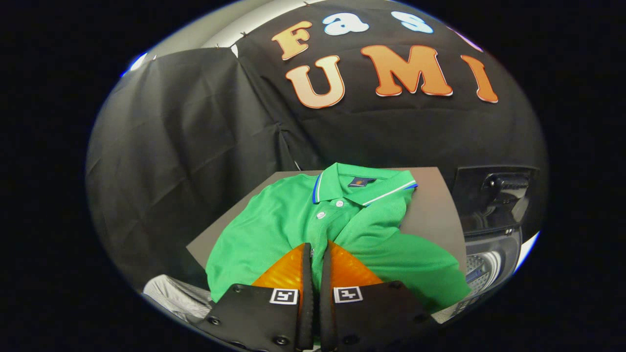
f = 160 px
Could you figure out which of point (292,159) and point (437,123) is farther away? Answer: point (292,159)
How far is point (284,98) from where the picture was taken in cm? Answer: 77.9 cm
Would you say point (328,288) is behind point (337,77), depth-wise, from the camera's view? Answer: no
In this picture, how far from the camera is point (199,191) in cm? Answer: 55.8 cm
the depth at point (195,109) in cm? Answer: 48.1 cm
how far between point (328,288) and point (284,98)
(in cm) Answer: 95.0 cm
